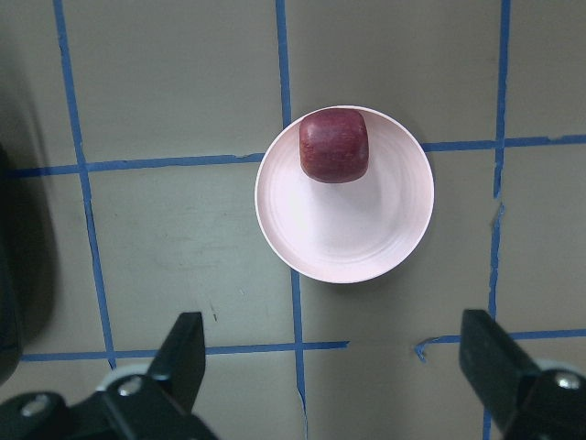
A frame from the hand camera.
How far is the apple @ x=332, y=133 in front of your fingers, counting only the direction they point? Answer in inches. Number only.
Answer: 10.4
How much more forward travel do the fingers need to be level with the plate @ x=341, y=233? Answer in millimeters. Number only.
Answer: 338
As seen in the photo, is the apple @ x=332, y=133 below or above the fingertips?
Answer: Above
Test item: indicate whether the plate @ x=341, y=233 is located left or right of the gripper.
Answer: right
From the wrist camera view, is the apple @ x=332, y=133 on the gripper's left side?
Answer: No
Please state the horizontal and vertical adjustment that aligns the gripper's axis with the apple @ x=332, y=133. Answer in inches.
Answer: right by 0.5, up by 2.6
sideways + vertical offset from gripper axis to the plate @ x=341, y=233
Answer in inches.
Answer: right by 1.1, down by 1.9
